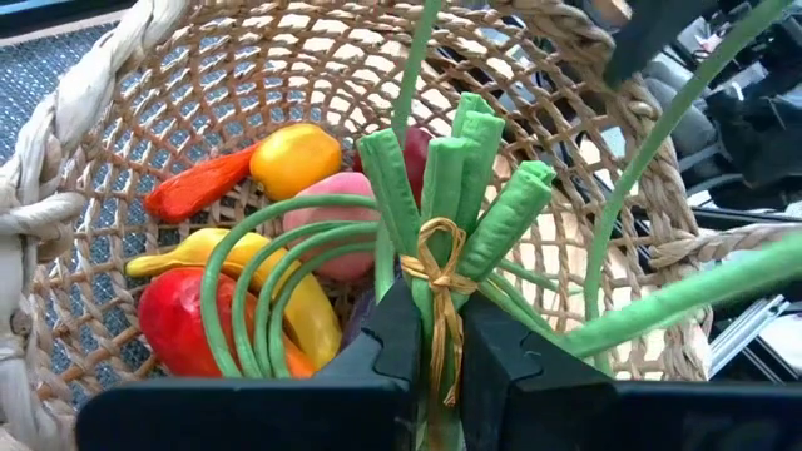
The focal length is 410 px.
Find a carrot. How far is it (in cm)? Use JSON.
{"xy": [194, 188], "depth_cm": 27.1}
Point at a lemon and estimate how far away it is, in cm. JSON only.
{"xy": [297, 159], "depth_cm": 29.2}
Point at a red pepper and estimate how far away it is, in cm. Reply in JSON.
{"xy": [182, 322], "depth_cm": 20.5}
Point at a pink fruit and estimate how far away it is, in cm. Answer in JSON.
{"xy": [328, 216], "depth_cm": 24.8}
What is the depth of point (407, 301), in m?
0.088
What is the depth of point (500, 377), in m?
0.061
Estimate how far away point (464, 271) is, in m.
0.092
